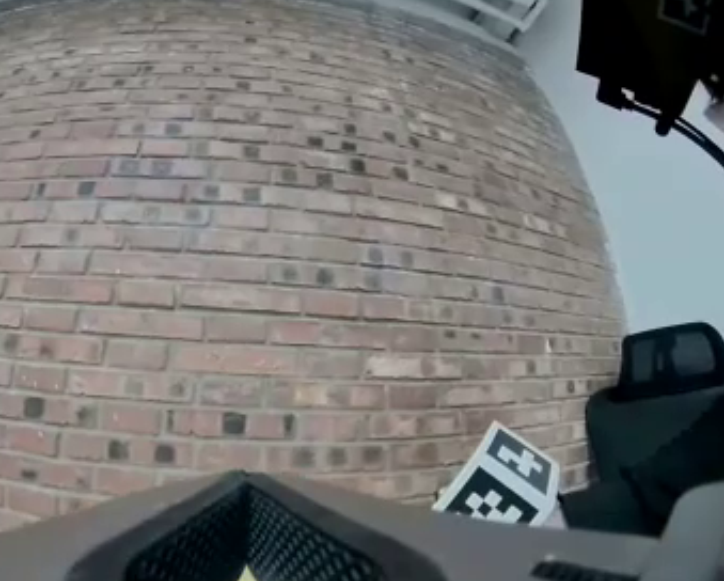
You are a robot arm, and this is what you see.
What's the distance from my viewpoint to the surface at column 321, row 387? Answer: 23 inches
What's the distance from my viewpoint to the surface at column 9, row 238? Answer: 16 inches
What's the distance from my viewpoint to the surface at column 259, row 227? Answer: 25 inches
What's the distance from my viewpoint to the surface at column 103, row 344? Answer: 17 inches
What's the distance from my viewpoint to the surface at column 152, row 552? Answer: 2 inches
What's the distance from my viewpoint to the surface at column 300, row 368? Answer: 23 inches
